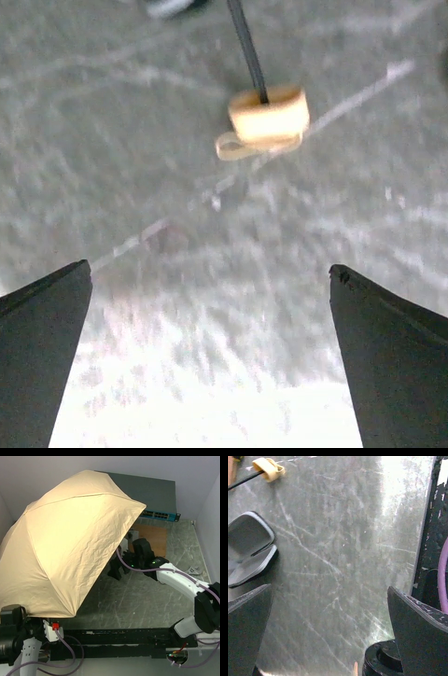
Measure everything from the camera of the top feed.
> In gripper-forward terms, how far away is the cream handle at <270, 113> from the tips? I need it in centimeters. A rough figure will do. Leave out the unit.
15
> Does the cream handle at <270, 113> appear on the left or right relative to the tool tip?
right
